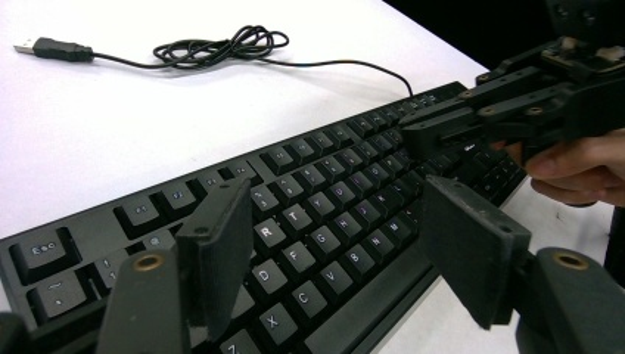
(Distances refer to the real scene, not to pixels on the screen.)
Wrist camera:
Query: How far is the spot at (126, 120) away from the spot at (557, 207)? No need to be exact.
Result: 38 cm
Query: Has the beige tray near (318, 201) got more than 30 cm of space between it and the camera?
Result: I can't find the beige tray in this picture.
